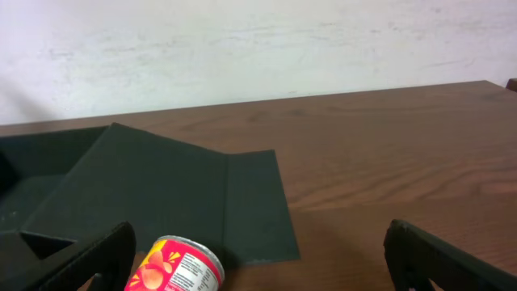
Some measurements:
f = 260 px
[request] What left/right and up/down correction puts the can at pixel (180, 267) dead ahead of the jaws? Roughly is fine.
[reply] Left by 6cm, down by 9cm
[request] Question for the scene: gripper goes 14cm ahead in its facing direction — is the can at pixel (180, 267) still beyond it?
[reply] No
